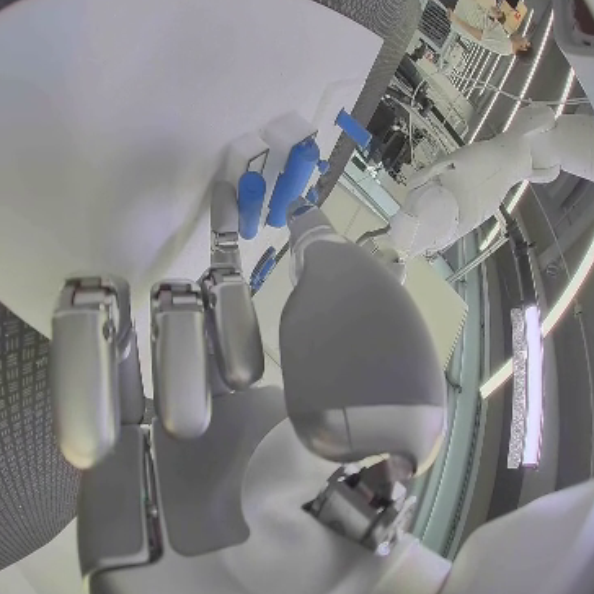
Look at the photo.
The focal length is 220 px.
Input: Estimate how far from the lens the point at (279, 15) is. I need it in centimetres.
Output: Maybe 6.3 cm.
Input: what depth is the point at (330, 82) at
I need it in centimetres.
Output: Approximately 15.0 cm.
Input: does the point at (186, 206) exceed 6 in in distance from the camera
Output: Nope.
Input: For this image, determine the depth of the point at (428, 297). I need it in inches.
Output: Somewhere near 47.5 in.
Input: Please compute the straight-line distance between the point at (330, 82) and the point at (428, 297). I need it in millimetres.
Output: Estimated: 1309 mm.
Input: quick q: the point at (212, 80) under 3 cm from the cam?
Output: Nope.
